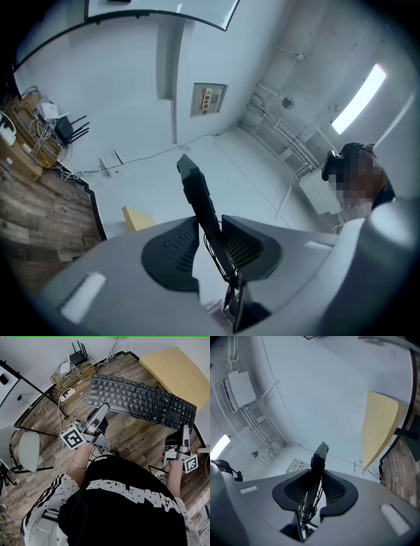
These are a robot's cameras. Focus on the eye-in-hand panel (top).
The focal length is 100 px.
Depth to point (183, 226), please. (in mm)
Close to 77 mm.
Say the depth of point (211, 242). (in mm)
It's 98 mm away.
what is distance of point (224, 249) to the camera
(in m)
0.098 m from the camera.
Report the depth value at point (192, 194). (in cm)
Approximately 8.2 cm.
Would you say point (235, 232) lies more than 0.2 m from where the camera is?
no
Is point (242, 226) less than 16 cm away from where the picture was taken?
yes
